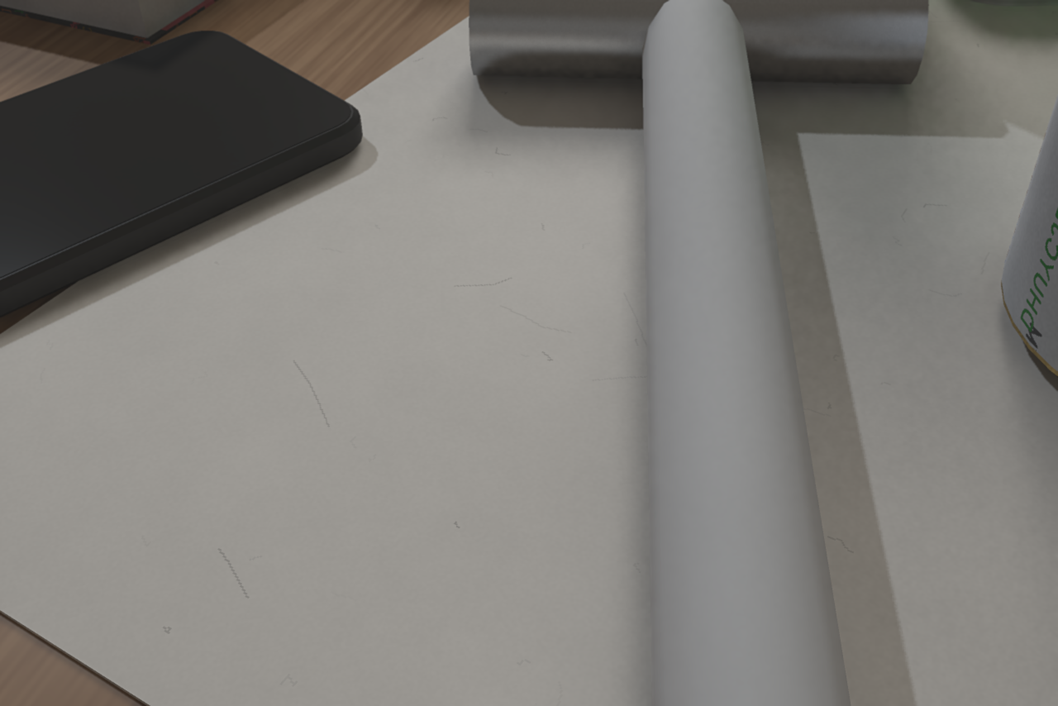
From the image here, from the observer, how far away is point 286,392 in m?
0.213

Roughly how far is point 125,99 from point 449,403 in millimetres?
128

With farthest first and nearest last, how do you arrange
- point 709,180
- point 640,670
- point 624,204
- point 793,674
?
1. point 624,204
2. point 709,180
3. point 640,670
4. point 793,674

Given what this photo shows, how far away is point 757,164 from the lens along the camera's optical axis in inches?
9.08

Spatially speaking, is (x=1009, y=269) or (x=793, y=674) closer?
(x=793, y=674)

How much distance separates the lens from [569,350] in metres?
0.221

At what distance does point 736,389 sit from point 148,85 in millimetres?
180

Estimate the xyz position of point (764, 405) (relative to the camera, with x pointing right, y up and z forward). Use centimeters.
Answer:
(3.5, -0.8, 17.3)

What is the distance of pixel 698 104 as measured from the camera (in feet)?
0.787

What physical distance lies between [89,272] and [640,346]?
113mm

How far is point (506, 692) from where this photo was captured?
16.5cm

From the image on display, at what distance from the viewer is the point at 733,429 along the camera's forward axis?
16.9cm

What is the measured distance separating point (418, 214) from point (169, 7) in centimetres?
12.4

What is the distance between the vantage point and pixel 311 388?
0.701 feet

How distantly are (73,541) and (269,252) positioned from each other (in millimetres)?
80

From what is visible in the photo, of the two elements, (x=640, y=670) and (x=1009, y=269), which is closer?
(x=640, y=670)

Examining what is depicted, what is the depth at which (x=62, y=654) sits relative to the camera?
0.564 feet

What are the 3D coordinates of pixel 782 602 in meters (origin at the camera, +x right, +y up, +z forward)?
(0.032, -0.031, 0.146)

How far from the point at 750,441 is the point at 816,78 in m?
0.154

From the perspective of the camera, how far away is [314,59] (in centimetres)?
31.3

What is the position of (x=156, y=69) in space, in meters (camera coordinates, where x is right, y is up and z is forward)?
(-0.093, 0.070, 0.291)

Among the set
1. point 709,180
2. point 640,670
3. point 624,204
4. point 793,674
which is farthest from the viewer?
point 624,204
